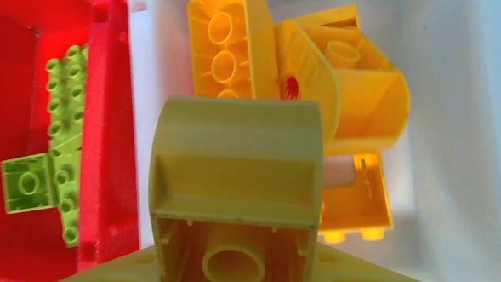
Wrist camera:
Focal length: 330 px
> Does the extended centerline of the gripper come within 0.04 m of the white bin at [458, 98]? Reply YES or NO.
NO
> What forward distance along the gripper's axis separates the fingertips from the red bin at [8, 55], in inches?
About 5 in
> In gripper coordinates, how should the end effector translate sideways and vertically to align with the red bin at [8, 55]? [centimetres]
Left: 14 cm; up: 3 cm
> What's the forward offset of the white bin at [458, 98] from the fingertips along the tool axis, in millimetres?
About 34 mm
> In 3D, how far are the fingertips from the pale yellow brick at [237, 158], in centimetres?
About 4 cm
